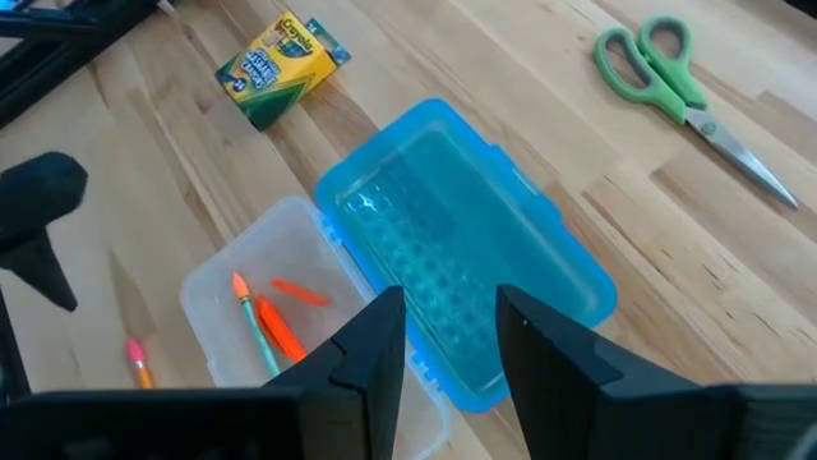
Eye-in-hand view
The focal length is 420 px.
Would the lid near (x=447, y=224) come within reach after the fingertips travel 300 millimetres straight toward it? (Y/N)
Y.

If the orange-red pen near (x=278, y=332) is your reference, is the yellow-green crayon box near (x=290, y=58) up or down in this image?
Up.

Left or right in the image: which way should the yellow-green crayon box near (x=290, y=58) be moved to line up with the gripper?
Right.

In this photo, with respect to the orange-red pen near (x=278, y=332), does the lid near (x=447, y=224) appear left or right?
Right.

